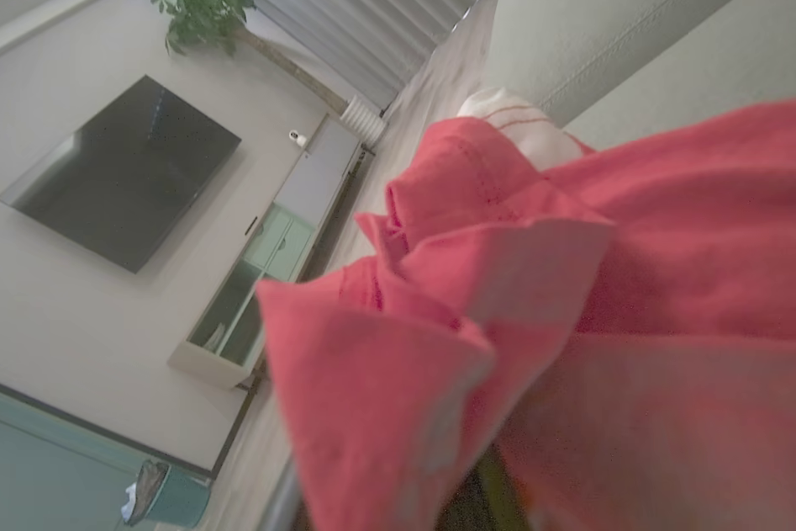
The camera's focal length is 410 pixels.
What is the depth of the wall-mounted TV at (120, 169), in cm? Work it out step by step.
Real span ≈ 71.8 cm
Opposite edges: (74, 133), (179, 216)
Span in pixels = √((179 - 74)² + (216 - 133)²) = 134 px
Distance = focal length · real span / span in pixels = 410 · 71.8 / 134 = 219.7 cm
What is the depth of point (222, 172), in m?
2.801
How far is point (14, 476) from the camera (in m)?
1.782
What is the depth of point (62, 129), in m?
2.290
